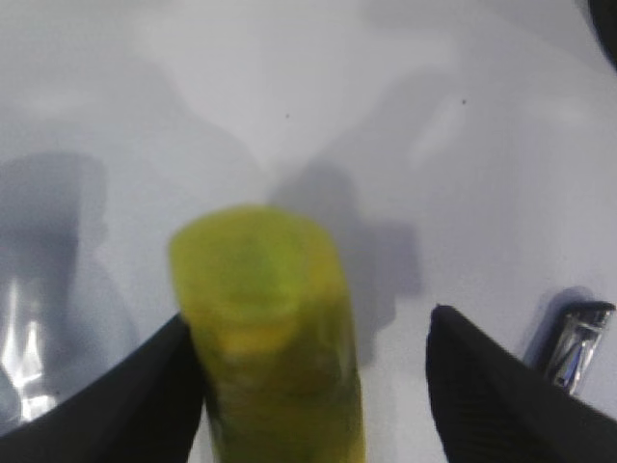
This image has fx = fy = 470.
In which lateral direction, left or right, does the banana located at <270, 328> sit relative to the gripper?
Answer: Left.
